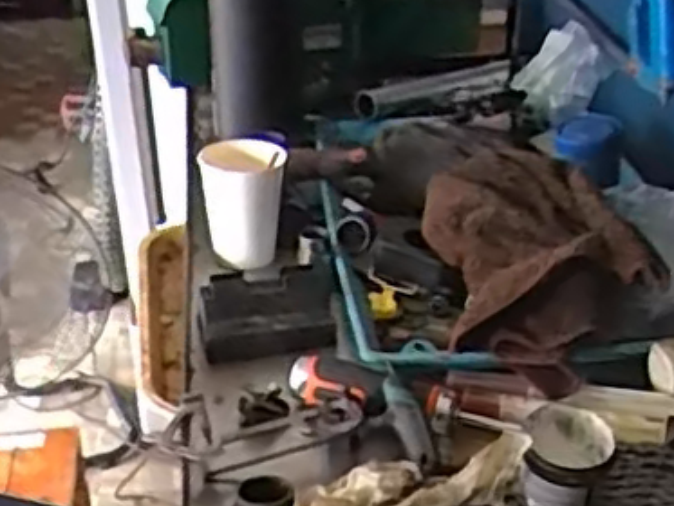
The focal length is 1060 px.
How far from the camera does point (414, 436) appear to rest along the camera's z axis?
0.661m

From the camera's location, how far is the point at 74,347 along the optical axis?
2.357 metres

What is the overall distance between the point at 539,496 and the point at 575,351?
14.3cm

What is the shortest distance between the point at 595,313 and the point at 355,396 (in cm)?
18.0

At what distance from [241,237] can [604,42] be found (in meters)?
0.397

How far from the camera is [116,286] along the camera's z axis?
2.444 m

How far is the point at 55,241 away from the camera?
2.581m

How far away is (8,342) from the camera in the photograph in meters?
2.262

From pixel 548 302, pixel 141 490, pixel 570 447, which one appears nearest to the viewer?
pixel 570 447

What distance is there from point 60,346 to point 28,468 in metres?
0.634

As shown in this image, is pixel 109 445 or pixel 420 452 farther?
pixel 109 445

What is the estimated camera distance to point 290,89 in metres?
1.125

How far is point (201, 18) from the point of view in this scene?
1.091 meters

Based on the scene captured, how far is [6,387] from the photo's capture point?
7.183 feet

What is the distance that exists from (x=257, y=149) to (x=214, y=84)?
0.227 metres

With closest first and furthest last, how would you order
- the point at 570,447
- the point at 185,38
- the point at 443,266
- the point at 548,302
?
1. the point at 570,447
2. the point at 548,302
3. the point at 443,266
4. the point at 185,38

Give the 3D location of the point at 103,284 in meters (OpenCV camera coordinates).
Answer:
(-0.539, 0.074, 2.469)

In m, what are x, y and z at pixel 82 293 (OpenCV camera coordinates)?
(-0.600, 0.097, 2.517)

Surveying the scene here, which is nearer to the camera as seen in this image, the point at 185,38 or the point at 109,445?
the point at 185,38

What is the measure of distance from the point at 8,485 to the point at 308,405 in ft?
3.857

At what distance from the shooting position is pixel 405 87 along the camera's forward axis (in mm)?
1154

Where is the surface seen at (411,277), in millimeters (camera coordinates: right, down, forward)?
(59, 20, 847)

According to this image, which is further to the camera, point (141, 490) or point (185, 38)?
point (141, 490)
